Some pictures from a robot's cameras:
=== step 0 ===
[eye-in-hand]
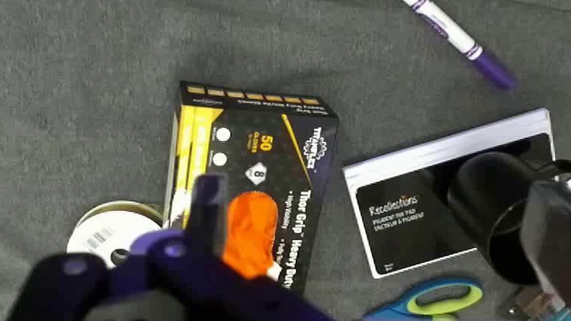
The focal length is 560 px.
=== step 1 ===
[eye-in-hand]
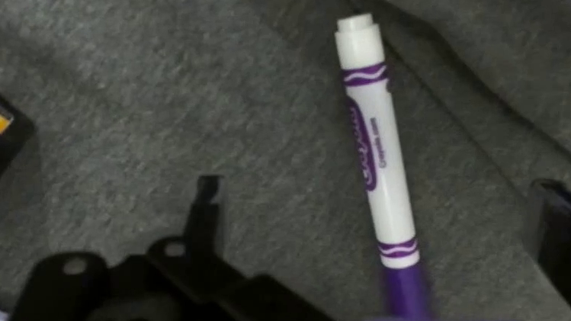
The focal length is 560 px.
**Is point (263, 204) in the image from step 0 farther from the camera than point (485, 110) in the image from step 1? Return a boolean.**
True

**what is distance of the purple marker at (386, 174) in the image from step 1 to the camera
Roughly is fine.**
About 20 cm.

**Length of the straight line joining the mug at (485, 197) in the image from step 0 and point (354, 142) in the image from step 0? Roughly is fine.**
About 13 cm.

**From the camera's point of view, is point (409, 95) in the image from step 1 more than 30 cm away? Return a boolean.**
False

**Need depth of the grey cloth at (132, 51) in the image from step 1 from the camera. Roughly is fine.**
About 19 cm.

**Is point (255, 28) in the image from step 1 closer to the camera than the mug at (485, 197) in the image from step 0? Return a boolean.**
True

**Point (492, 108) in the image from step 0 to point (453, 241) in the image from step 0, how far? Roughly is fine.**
About 14 cm.

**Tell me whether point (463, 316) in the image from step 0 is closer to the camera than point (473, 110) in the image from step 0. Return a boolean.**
False

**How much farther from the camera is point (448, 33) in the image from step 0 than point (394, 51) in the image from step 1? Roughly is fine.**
29 cm.

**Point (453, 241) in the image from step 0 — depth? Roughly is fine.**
About 56 cm.

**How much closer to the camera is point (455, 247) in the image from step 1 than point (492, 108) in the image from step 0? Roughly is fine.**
30 cm.

